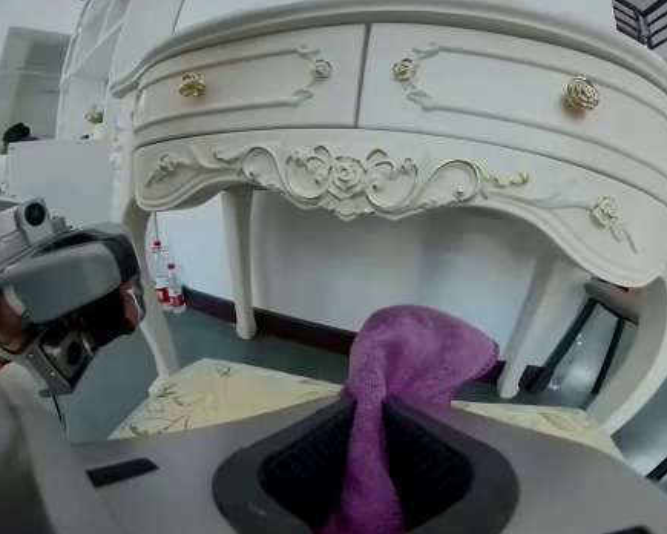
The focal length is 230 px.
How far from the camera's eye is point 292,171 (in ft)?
0.786

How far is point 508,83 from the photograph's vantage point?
144mm

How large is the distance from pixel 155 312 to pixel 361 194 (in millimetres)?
521

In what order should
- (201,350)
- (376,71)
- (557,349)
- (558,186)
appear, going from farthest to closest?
(201,350) → (557,349) → (376,71) → (558,186)

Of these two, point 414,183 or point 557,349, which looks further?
point 557,349

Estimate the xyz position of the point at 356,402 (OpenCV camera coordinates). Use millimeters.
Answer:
(9, 62, 95)

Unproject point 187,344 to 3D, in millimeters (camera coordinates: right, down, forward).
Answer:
(-598, 302, 855)

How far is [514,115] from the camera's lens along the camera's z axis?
0.490 feet

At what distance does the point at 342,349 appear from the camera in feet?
2.627

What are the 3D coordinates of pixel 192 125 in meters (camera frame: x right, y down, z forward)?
(-0.182, -0.179, 0.256)

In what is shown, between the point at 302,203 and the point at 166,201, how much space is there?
21.2cm

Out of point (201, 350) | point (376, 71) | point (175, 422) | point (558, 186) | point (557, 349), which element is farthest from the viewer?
point (201, 350)

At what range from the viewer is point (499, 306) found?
586 millimetres

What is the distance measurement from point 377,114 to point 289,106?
0.315ft

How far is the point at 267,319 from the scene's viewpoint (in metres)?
0.865

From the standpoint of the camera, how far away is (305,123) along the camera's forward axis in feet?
0.743

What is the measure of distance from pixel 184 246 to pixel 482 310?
46.52 inches

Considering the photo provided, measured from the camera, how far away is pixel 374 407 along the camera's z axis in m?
0.093

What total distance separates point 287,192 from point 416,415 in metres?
0.236

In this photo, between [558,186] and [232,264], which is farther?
[232,264]

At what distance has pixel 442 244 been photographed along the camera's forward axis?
1.971 feet

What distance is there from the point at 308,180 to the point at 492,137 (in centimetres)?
18.1

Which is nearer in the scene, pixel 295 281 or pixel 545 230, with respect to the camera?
pixel 545 230
